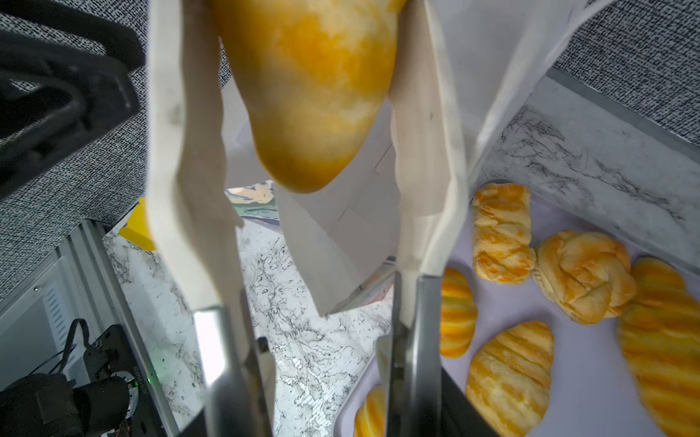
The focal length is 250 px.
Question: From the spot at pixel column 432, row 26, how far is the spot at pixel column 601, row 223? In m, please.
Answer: 0.377 m.

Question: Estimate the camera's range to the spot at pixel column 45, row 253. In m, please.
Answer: 0.467 m.

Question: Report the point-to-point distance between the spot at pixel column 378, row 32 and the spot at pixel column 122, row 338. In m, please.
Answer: 0.535 m.

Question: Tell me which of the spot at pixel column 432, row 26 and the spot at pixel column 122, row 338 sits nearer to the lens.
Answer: The spot at pixel column 432, row 26.

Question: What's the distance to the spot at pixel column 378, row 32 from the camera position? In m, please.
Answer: 0.070 m.

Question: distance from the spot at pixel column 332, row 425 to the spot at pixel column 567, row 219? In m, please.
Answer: 0.367 m.

